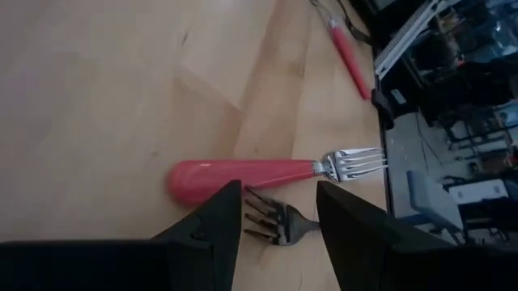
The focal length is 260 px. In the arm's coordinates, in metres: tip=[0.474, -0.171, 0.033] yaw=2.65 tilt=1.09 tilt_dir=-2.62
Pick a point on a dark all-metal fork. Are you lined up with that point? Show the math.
Dark all-metal fork: at (271, 222)
Spot straight below the gripper: (226, 211)
Error right in the image: about 0.030 m
Error up in the image: about -0.001 m
Image right, in the arm's axes = (cos(yaw), sin(yaw)) = (cos(2.65), sin(2.65)) = (-0.882, 0.472)
Image up, in the arm's axes = (-sin(yaw), cos(yaw)) = (-0.472, -0.882)
Move = error right * image right + error up * image up = 0.030 * (-0.882, 0.472) + (-0.001) * (-0.472, -0.882) = (-0.026, 0.015) m
Target = tip + move = (0.474, -0.171) + (-0.026, 0.015) = (0.448, -0.156) m
Length of the move = sqrt((-0.026)^2 + 0.015^2) = 0.030 m
Lined up (within 0.02 m)? 0.030 >= 0.02, so no
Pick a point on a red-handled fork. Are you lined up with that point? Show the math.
Red-handled fork: at (267, 171)
Spot straight below the gripper: (226, 211)
Error right in the image: about 0.022 m
Error up in the image: about 0.027 m
Image right, in the arm's axes = (cos(yaw), sin(yaw)) = (cos(2.65), sin(2.65)) = (-0.882, 0.472)
Image up, in the arm's axes = (-sin(yaw), cos(yaw)) = (-0.472, -0.882)
Move = error right * image right + error up * image up = 0.022 * (-0.882, 0.472) + 0.027 * (-0.472, -0.882) = (-0.032, -0.013) m
Target = tip + move = (0.474, -0.171) + (-0.032, -0.013) = (0.442, -0.184) m
Length of the move = sqrt((-0.032)^2 + (-0.013)^2) = 0.035 m
Lined up (within 0.02 m)? 0.035 >= 0.02, so no
